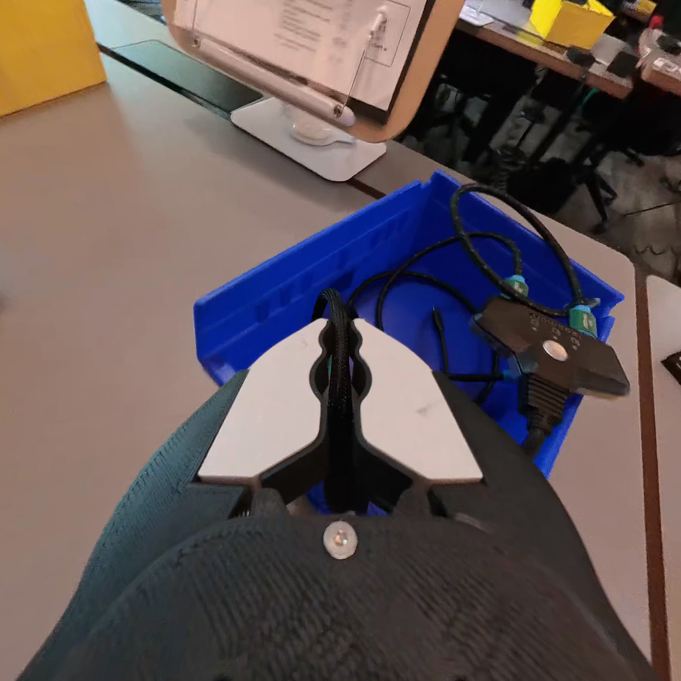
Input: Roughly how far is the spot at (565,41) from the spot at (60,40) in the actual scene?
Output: 64.0 inches
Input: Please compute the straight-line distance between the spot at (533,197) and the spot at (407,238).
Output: 73.1 inches
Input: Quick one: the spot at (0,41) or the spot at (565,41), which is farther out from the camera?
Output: the spot at (565,41)
